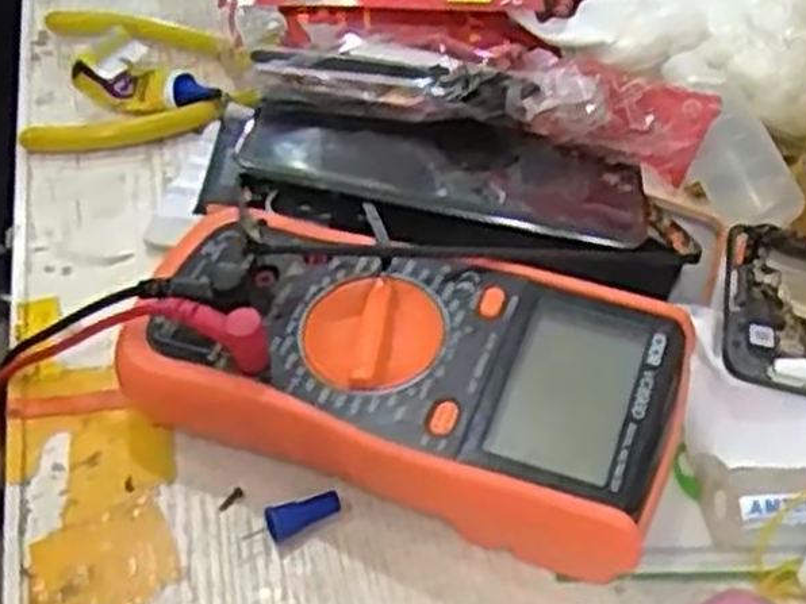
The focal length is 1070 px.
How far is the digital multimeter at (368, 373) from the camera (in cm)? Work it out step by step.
Edges: (121, 326), (659, 504)
True size: about 18.6 cm
Size in pixels = sqrt((659 - 121)^2 + (504 - 326)^2) = 567 px
Depth = focal length * true size / size in pixels = 1070 * 18.6 / 567 = 35.1 cm
